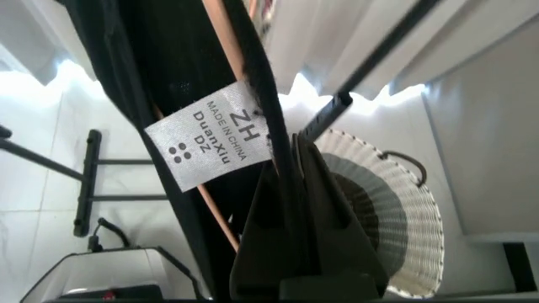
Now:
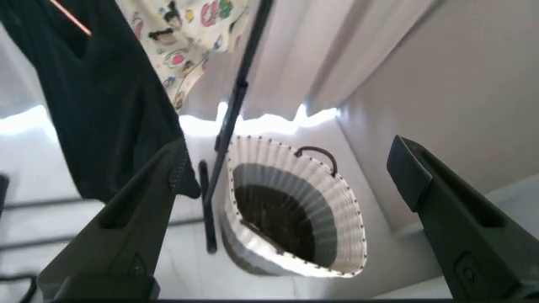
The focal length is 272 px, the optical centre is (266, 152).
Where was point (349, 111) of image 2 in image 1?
[441, 90]
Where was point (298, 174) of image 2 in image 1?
[376, 172]
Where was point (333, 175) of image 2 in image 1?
[418, 185]
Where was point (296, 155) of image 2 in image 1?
[379, 157]
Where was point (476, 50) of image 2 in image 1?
out of view
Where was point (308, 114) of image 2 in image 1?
[391, 93]
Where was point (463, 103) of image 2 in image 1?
out of view
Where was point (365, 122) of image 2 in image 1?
[460, 109]
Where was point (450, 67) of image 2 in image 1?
out of view
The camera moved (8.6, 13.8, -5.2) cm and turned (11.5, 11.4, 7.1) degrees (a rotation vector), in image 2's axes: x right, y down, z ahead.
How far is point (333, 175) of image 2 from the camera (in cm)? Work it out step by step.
In image 1: (418, 185)
Lens distortion: small
With the camera's turn undone = (418, 185) rotated by (-11.5, -11.4, -7.1) degrees = (363, 222)
Shift in y = 222 - 175 = 47 px
Pixels from centre = 222 - 152 = 70 px
Depth = (focal length × move down - pixels from centre × move ahead) / shift = (272 × 13.8 - 70 × (-5.2)) / 47 = (3753.6 - (-364)) / 47 = 4117.6 / 47 = 87.6 cm
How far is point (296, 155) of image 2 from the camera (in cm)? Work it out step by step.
In image 1: (379, 157)
Lens distortion: small
With the camera's turn undone = (379, 157) rotated by (-11.5, -11.4, -7.1) degrees = (324, 200)
Shift in y = 200 - 155 = 45 px
Pixels from centre = 200 - 152 = 48 px
Depth = (focal length × move down - pixels from centre × move ahead) / shift = (272 × 13.8 - 48 × (-5.2)) / 45 = (3753.6 - (-249.6)) / 45 = 4003.2 / 45 = 89.0 cm
